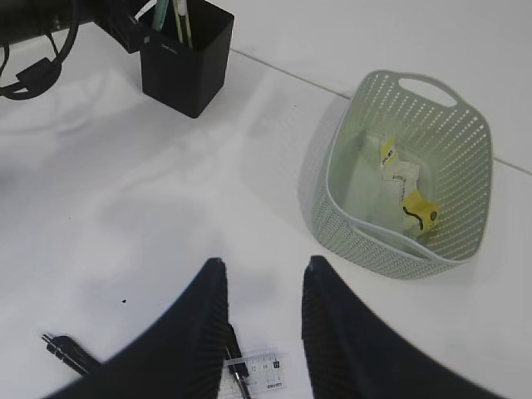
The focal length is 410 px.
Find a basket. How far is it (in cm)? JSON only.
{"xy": [444, 139], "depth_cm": 49.2}
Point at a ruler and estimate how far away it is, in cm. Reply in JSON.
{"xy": [264, 367], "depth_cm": 34.6}
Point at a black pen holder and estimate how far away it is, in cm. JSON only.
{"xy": [184, 76], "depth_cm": 43.3}
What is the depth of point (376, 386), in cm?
6.1
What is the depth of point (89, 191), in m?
0.409
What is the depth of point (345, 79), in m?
0.572
